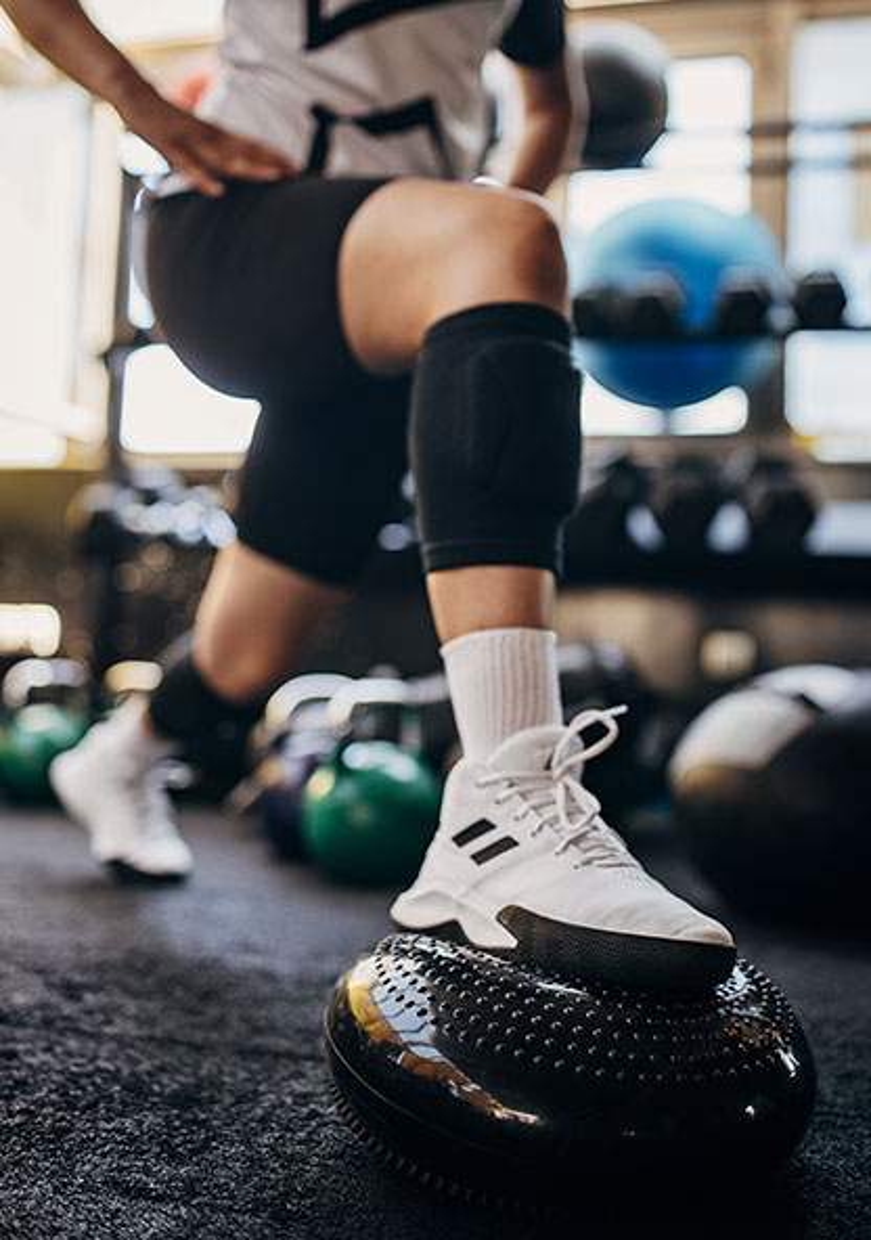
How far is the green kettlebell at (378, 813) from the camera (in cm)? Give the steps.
Edges: (371, 740), (372, 888)
Real size ≈ 24.1 cm
Apparent size = √((372 − 371)² + (888 − 740)²) = 148 px
Focal length ≈ 1090 px
Depth = focal length × real size / apparent size = 1090 × 24.1 / 148 = 177.5 cm
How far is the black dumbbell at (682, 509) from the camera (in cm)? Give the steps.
Edges: (687, 454), (687, 553)
Real size ≈ 24.0 cm
Apparent size = 553 − 454 = 99 px
Depth = focal length × real size / apparent size = 1090 × 24.0 / 99 = 264.2 cm
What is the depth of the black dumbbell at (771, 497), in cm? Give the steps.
Edges: (771, 452), (771, 555)
Real size ≈ 24.6 cm
Apparent size = 555 − 452 = 103 px
Depth = focal length × real size / apparent size = 1090 × 24.6 / 103 = 260.3 cm
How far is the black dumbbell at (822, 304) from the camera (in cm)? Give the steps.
Edges: (818, 271), (818, 330)
Real size ≈ 12.9 cm
Apparent size = 330 − 271 = 59 px
Depth = focal length × real size / apparent size = 1090 × 12.9 / 59 = 238.3 cm
